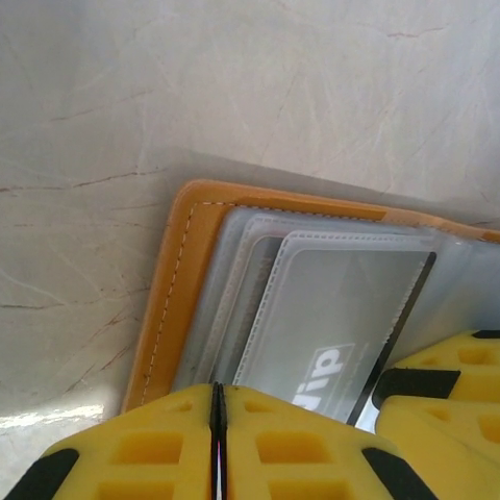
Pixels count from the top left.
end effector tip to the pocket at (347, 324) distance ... 41 millimeters.
